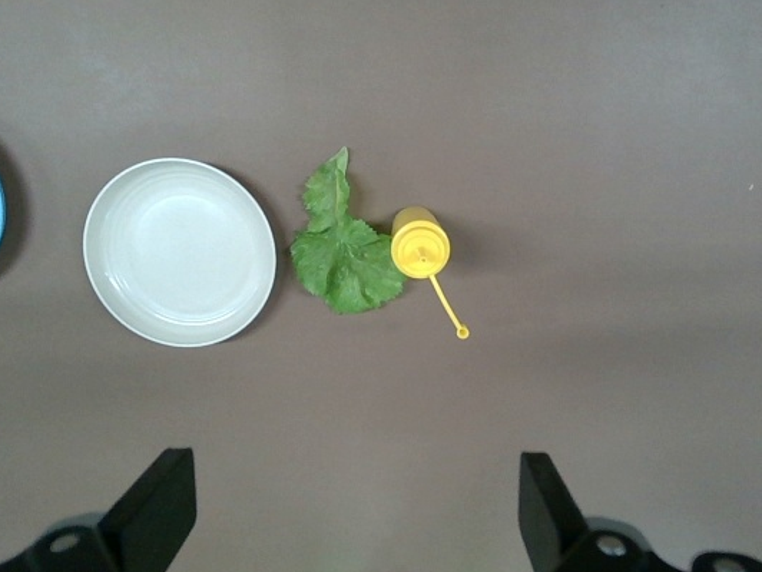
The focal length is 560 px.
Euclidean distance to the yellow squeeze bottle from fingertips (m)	0.29
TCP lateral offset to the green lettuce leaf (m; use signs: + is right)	-0.04
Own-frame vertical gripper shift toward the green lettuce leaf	up
